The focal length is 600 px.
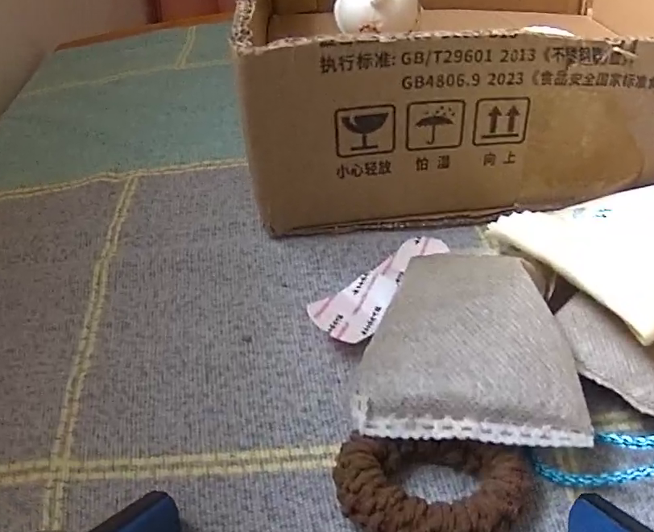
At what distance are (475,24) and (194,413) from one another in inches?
12.96

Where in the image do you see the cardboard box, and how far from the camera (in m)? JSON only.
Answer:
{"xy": [510, 137], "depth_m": 0.209}

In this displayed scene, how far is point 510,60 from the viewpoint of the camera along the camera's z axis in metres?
0.187

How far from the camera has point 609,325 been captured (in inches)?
6.52

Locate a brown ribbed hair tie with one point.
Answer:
(430, 499)

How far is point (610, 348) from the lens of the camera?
161 millimetres

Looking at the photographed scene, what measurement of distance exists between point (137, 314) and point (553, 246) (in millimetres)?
142

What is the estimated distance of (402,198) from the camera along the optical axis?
0.222 m

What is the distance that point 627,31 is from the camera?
0.363m

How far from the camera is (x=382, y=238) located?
0.226m

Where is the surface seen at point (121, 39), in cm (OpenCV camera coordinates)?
(-16.0, -17.9, 42.4)

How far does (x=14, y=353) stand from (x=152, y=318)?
0.054 m

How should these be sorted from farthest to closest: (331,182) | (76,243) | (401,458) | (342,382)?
(76,243)
(331,182)
(342,382)
(401,458)

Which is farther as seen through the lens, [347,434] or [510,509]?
[347,434]

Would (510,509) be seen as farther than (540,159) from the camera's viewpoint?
No

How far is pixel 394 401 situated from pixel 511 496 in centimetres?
3.8

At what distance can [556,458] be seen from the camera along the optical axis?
15.4 cm

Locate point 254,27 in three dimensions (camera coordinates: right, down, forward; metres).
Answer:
(-0.030, -0.095, 0.223)

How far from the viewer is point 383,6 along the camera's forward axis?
0.285 m
